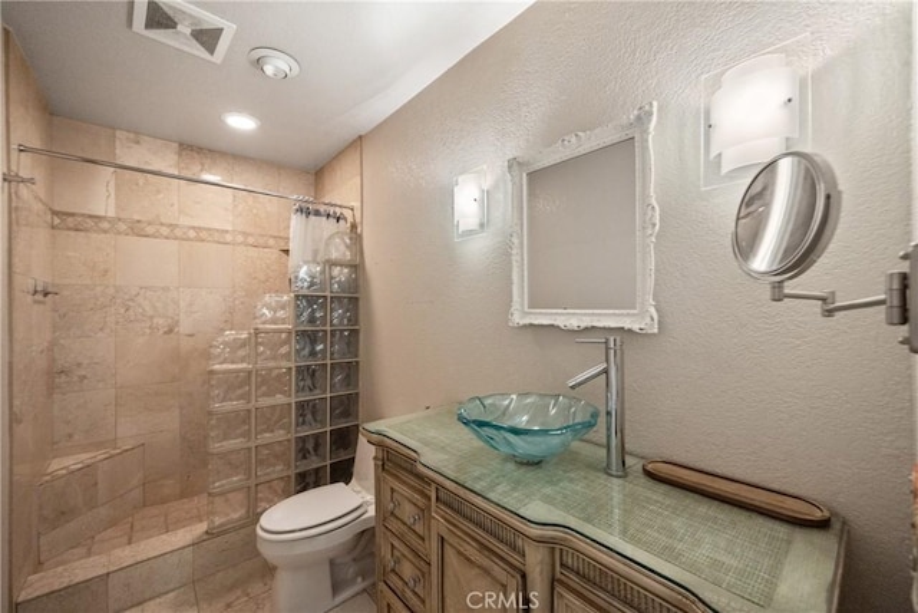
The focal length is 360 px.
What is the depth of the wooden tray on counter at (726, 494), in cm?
76.9
